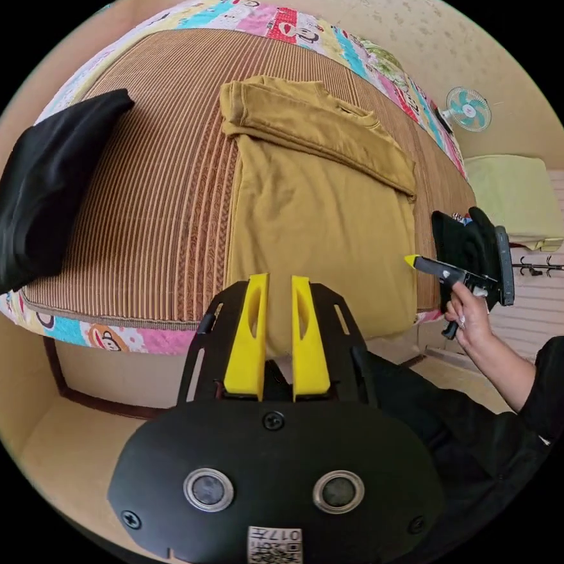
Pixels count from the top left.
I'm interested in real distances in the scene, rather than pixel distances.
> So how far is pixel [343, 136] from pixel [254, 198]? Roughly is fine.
~0.26 meters.
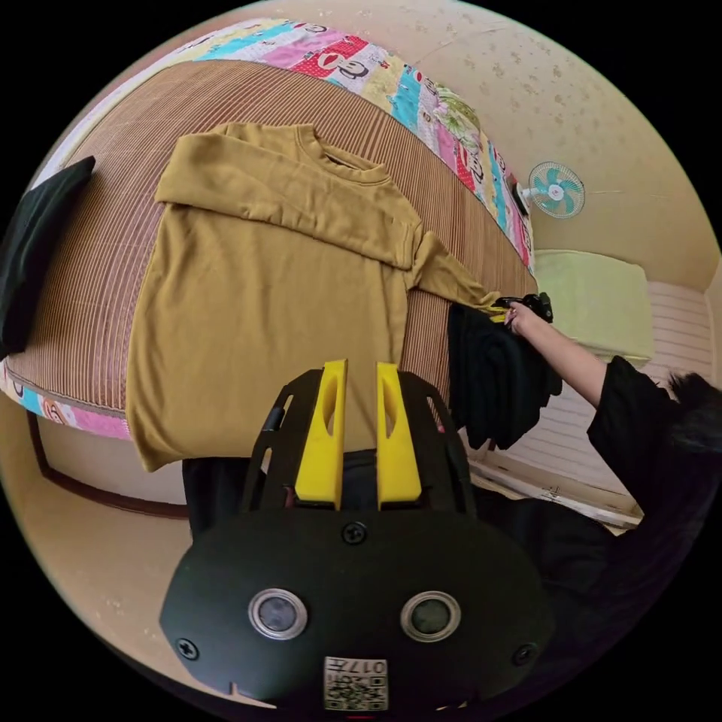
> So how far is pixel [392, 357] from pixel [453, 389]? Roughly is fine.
~0.24 meters.
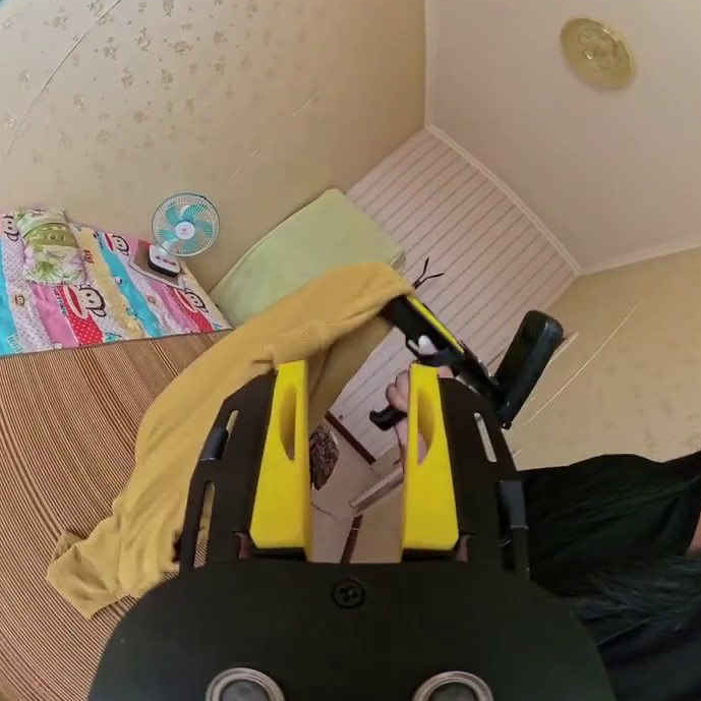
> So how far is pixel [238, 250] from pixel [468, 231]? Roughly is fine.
~2.05 meters.
